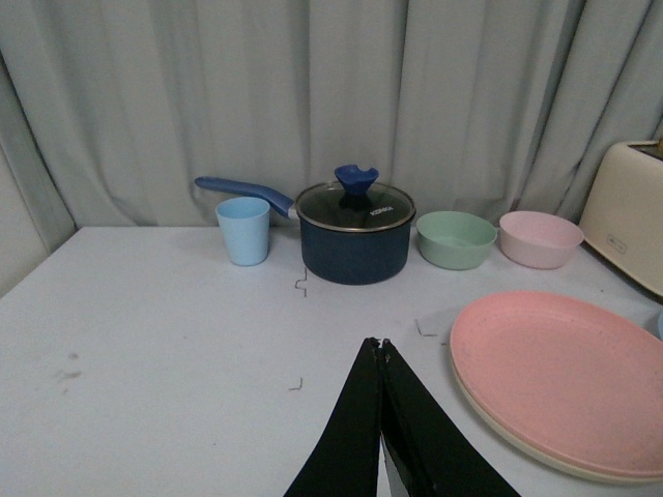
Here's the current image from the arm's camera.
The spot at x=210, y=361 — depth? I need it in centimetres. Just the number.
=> 45.1
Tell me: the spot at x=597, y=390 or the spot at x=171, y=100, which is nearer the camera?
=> spot at x=597, y=390
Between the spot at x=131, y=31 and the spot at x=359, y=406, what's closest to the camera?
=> spot at x=359, y=406
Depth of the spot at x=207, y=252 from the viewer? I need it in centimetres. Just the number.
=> 65.1
